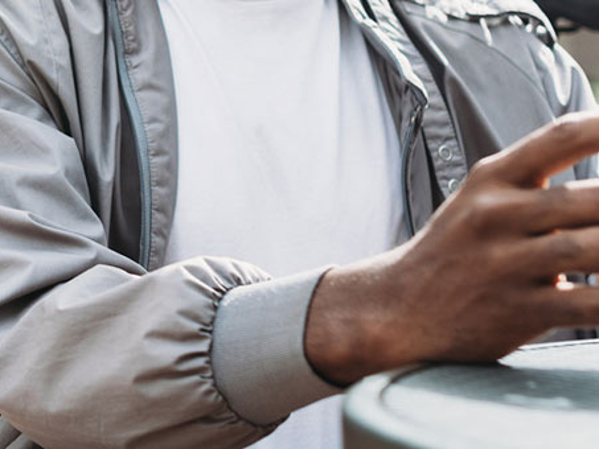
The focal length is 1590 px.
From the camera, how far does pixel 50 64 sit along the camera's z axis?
4.83 feet

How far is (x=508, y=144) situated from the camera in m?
1.74

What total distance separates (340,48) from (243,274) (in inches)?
24.1

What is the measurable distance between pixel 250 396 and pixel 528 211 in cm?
28

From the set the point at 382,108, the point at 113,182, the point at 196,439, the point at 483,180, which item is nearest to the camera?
the point at 483,180

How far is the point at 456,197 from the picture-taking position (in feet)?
3.34

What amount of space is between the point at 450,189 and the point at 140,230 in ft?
1.10

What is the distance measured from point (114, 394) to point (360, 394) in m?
0.29

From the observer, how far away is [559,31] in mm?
2216

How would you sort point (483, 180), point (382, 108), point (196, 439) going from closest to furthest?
point (483, 180) → point (196, 439) → point (382, 108)

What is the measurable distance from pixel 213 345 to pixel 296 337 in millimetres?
68

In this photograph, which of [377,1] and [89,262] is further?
[377,1]

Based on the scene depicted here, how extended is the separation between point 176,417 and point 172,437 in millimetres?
28

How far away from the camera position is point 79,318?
118 cm

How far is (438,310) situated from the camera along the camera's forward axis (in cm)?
104

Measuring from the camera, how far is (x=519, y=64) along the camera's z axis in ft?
5.94

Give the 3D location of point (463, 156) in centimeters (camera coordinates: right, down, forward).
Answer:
(16, -7, 169)

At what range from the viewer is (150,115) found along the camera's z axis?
1.54 m

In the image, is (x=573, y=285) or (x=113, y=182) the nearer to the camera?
(x=573, y=285)

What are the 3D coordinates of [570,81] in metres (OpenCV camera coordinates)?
(0.30, -0.16, 1.91)

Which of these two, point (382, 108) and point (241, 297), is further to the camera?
point (382, 108)

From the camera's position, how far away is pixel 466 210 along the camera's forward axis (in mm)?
1002

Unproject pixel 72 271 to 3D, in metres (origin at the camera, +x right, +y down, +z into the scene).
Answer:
(-0.18, 0.04, 1.27)
